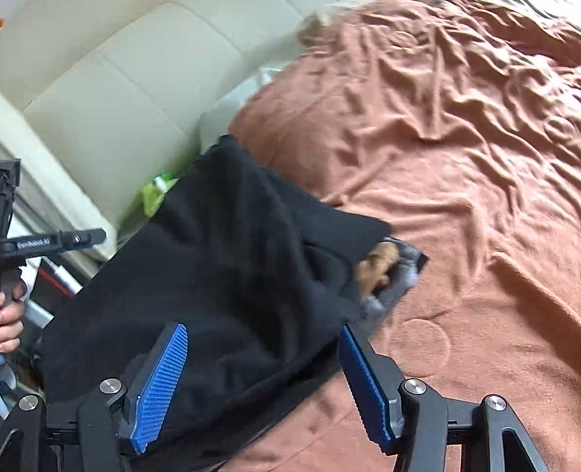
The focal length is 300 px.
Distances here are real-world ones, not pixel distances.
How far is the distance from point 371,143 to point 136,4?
65.6 centimetres

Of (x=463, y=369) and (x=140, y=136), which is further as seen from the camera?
(x=140, y=136)

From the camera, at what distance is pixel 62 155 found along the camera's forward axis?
1.647 feet

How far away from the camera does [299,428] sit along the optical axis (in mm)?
233

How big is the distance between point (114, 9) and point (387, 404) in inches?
33.46

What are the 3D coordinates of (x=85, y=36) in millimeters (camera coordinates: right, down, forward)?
(-459, -479, 473)

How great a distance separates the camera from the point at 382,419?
67 millimetres

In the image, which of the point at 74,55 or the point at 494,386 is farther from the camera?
the point at 74,55

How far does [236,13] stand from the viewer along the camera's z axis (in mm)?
625

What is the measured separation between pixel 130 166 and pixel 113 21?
38.1 centimetres

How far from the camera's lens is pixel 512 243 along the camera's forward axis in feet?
0.872

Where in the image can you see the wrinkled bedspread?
(486, 165)

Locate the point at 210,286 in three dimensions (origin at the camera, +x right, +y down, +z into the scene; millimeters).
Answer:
(-70, 44, 261)

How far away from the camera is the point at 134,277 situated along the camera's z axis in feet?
0.902

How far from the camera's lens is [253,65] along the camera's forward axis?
663 millimetres

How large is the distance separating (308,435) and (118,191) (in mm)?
594

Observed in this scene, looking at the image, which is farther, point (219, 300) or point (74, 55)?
point (74, 55)

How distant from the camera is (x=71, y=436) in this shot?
0.051 meters
